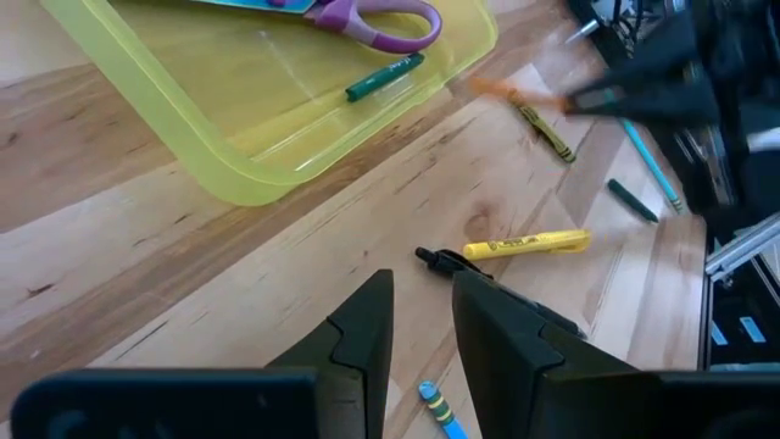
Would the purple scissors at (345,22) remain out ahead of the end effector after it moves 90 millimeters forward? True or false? True.
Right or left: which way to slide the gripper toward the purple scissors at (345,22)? Left.
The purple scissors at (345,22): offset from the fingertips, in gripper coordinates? Left 36 millimeters, up 84 millimeters, forward 138 millimeters.
